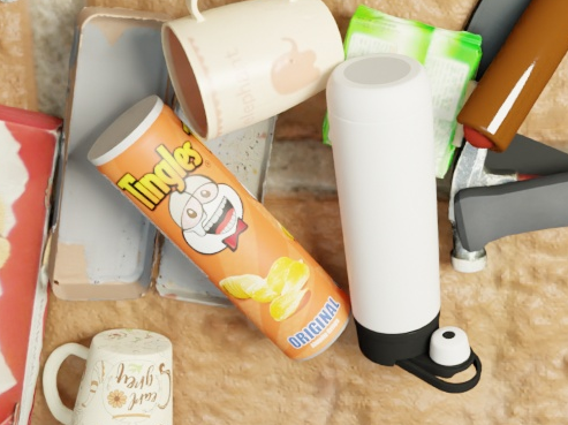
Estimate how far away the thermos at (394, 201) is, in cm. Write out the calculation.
Opposite edges: (377, 53), (439, 390)
Physical size parallel to the image plane ≈ 23.3 cm
Apparent size = √((439 - 377)² + (390 - 53)²) = 343 px
Focal length ≈ 1060 px
Distance = focal length · physical size / apparent size = 1060 · 23.3 / 343 = 72.0 cm
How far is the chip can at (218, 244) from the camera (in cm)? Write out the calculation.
Opposite edges: (116, 119), (336, 340)
Physical size parallel to the image plane ≈ 21.9 cm
Apparent size = √((336 - 116)² + (340 - 119)²) = 312 px
Distance = focal length · physical size / apparent size = 1060 · 21.9 / 312 = 74.4 cm
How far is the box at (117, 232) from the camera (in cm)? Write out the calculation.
Opposite edges: (132, 11), (132, 299)
Physical size parallel to the image plane ≈ 21.0 cm
Apparent size = 299 - 11 = 288 px
Distance = focal length · physical size / apparent size = 1060 · 21.0 / 288 = 77.3 cm
